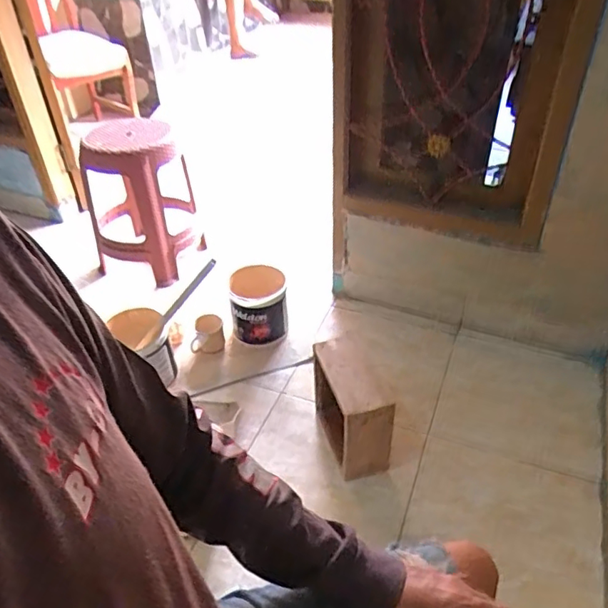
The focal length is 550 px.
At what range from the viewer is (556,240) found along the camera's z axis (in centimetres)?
134.6

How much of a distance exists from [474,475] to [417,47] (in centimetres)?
90.2

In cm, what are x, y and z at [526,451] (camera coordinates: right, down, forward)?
(50.5, 33.5, 125.4)

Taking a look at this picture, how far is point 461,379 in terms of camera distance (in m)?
1.37

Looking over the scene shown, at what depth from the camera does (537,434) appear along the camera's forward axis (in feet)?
4.22

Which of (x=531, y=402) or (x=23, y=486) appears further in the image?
(x=531, y=402)

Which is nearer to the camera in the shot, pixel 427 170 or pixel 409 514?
pixel 409 514

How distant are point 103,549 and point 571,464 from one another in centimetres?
122.4

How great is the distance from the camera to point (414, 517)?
1235 mm

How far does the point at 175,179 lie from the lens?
193.9 cm

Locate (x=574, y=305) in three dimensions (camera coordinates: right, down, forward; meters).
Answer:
(0.717, 0.005, 1.466)

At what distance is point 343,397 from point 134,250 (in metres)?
1.02

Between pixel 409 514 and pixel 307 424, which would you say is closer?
pixel 409 514

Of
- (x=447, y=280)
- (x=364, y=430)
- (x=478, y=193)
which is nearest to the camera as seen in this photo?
(x=364, y=430)

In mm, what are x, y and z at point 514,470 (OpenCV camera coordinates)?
(465, 368, 1218)

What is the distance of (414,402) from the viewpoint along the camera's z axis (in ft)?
4.37

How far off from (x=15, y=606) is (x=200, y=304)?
4.596 feet

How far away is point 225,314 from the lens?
1.57m

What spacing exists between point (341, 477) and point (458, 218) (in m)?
0.71

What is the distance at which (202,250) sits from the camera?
197.7 centimetres

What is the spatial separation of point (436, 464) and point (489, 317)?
0.51 metres

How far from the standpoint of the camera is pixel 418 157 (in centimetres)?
137.6

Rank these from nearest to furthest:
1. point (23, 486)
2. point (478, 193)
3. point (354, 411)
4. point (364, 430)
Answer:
point (23, 486) < point (354, 411) < point (364, 430) < point (478, 193)
